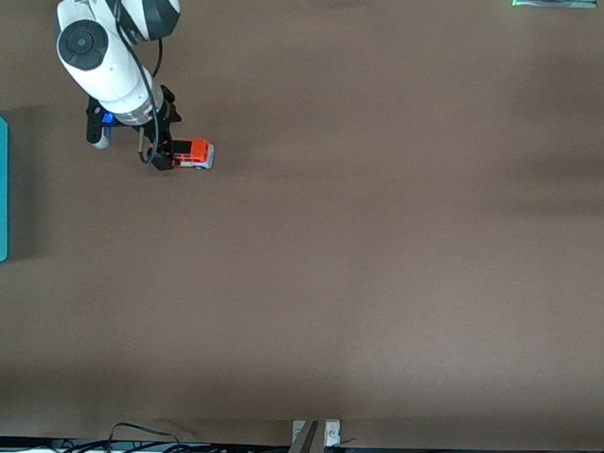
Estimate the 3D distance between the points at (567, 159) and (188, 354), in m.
0.837
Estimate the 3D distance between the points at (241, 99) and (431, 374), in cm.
66.7
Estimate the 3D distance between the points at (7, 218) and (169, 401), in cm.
48.5
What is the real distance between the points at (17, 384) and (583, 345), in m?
1.029
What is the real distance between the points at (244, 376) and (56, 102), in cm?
69.4
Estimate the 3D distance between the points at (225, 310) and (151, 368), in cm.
16.7
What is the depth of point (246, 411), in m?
0.968
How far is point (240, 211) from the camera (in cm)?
109.2
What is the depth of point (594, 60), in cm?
119.6
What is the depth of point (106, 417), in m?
0.970
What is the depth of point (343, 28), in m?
1.214
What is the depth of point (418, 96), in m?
1.168
